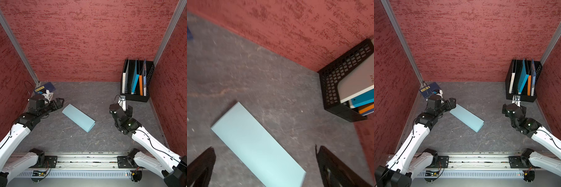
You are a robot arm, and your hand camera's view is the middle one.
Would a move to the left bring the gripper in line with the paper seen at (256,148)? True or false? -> true
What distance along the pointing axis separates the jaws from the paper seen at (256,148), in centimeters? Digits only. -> 14.5
